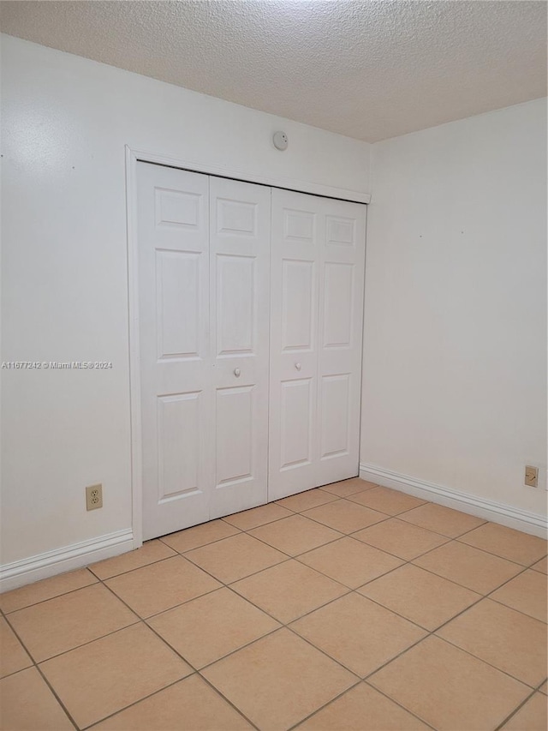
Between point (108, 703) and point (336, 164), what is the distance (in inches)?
124

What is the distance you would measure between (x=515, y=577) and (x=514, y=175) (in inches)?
82.6

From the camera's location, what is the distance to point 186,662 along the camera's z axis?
1953 mm

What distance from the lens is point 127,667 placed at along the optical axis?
193 cm

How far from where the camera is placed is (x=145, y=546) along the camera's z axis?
2865 mm

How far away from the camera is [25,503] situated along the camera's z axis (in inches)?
96.0

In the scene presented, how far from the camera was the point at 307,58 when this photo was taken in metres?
2.44

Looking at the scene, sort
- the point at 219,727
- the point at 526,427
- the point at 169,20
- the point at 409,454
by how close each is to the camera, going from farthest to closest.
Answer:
the point at 409,454 > the point at 526,427 > the point at 169,20 > the point at 219,727

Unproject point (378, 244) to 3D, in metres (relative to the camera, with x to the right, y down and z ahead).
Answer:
(0.72, -0.83, 3.77)

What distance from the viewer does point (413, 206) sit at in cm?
353

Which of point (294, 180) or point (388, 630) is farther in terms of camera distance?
point (294, 180)

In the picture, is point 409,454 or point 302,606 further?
point 409,454

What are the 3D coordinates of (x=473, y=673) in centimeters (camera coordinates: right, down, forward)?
(70, 108, 192)

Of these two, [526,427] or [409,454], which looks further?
[409,454]

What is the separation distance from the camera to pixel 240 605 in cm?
231

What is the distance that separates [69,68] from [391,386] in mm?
2612

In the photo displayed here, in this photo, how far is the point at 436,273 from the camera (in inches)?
135

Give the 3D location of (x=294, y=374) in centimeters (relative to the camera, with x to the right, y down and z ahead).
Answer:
(14, 6, 354)

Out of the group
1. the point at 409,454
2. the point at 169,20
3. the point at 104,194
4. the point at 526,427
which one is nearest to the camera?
the point at 169,20

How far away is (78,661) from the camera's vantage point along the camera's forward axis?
196 cm

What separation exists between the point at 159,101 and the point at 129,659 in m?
2.50

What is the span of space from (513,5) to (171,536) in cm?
285

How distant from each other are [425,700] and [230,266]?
2.26 m
